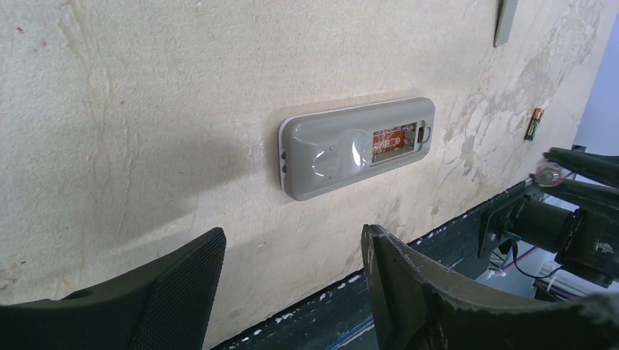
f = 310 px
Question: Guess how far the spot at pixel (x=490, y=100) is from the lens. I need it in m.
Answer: Maybe 0.325 metres.

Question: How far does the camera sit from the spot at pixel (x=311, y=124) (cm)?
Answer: 17.2 centimetres or so.

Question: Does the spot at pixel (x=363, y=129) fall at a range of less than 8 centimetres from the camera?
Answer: No.

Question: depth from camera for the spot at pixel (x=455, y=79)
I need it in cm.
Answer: Roughly 27.2 centimetres from the viewpoint.

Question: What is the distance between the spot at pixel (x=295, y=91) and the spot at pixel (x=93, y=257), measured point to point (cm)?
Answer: The distance is about 12.9 centimetres.

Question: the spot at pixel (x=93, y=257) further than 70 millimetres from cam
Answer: Yes.

